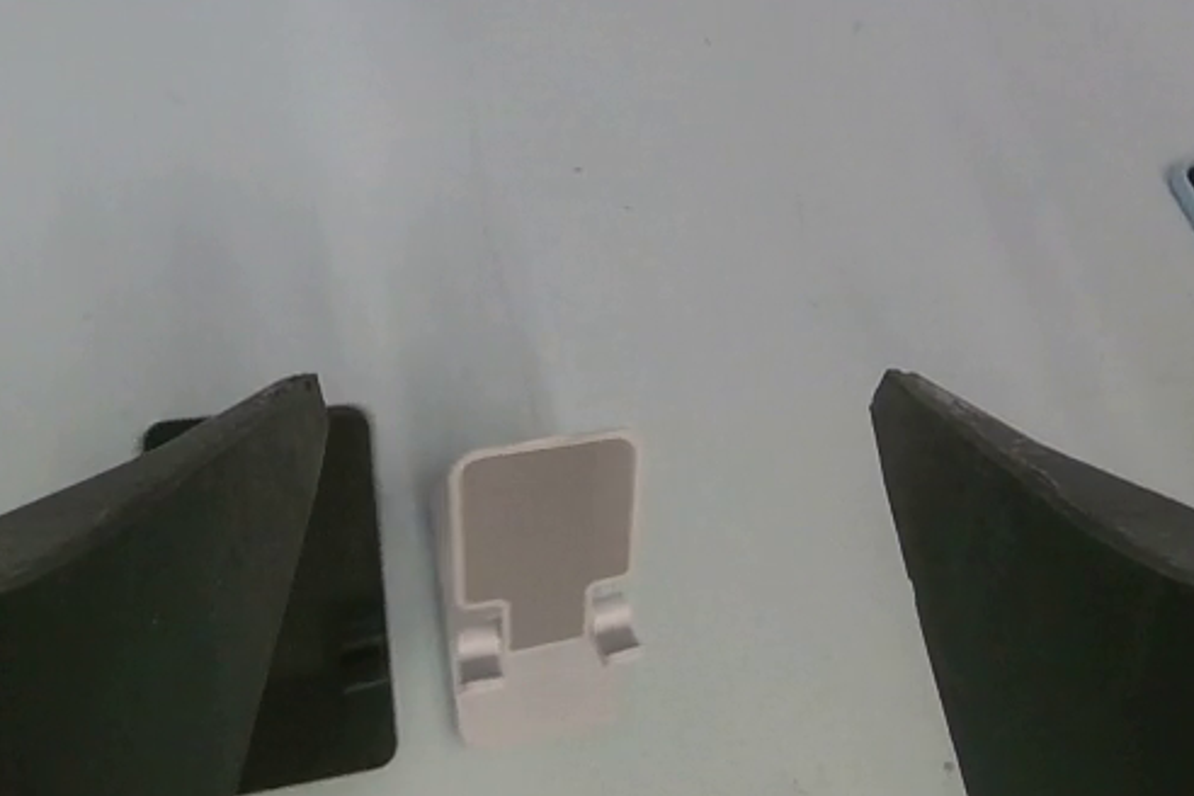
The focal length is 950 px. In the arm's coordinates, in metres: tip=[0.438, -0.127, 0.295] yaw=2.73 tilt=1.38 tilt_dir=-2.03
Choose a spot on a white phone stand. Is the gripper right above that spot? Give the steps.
White phone stand: pixel (544, 586)
Where the gripper would land: (485, 587)
Error right in the image ≈ 0.021 m
Error up in the image ≈ 0.002 m
Image right, in the arm's axes = (cos(yaw), sin(yaw)) = (cos(2.73), sin(2.73)) = (-0.916, 0.400)
Image up, in the arm's axes = (-sin(yaw), cos(yaw)) = (-0.400, -0.916)
Move = error right × image right + error up × image up = 0.021 × (-0.916, 0.400) + 0.002 × (-0.400, -0.916) = (-0.020, 0.007) m
Target = tip + move = (0.438, -0.127) + (-0.020, 0.007) = (0.418, -0.120) m
Distance to move = √((-0.020)² + 0.007²) = 0.021 m
Lined up (within 0.02 m)? 0.021 ≥ 0.02, so no
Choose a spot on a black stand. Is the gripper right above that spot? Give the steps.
Black stand: pixel (338, 641)
Where the gripper would land: (485, 587)
Error right in the image ≈ -0.048 m
Error up in the image ≈ -0.018 m
Image right, in the arm's axes = (cos(yaw), sin(yaw)) = (cos(2.73), sin(2.73)) = (-0.916, 0.400)
Image up, in the arm's axes = (-sin(yaw), cos(yaw)) = (-0.400, -0.916)
Move = error right × image right + error up × image up = -0.048 × (-0.916, 0.400) + (-0.018) × (-0.400, -0.916) = (0.051, -0.003) m
Target = tip + move = (0.438, -0.127) + (0.051, -0.003) = (0.489, -0.130) m
Distance to move = √(0.051² + (-0.003)²) = 0.051 m
Lined up (within 0.02 m)? 0.051 ≥ 0.02, so no
